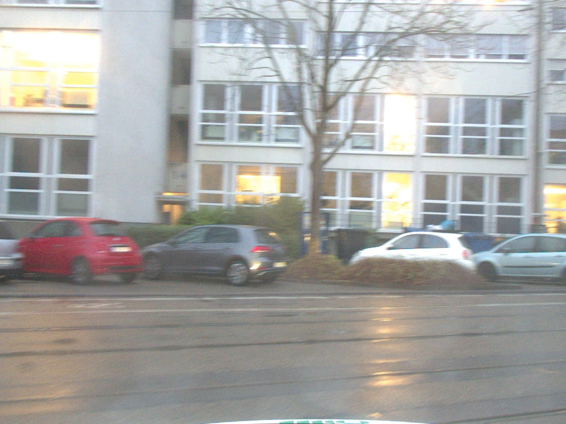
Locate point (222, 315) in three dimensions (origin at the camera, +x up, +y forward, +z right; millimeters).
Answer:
(-1545, 8960, -941)

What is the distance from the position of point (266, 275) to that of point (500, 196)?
2144 cm

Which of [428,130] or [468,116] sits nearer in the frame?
[428,130]

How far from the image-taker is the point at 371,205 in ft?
93.7

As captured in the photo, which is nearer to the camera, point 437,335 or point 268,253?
point 437,335

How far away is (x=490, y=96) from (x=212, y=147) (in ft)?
45.7

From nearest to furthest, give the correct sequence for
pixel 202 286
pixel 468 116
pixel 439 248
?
pixel 202 286, pixel 439 248, pixel 468 116

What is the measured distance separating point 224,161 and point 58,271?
48.4 ft

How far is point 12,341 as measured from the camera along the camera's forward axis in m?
6.76

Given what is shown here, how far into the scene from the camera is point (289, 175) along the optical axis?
3262 cm

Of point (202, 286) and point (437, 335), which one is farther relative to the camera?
point (202, 286)

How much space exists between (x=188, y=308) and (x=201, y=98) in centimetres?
1950

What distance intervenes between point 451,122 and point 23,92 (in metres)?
19.9

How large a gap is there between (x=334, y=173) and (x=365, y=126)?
19.0ft

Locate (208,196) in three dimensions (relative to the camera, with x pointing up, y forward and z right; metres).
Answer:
(0.80, 30.39, -3.94)

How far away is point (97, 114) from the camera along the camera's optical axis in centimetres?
2079

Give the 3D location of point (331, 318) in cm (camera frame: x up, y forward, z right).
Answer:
(-162, 912, 77)

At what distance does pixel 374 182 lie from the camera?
28.4 metres

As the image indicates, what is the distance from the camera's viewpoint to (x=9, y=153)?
21.1 meters

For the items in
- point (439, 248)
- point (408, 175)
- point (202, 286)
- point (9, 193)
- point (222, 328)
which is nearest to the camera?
point (222, 328)

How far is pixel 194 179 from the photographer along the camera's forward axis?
27.6 metres

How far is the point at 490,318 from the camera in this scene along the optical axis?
953 centimetres

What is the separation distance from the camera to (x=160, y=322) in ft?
27.0
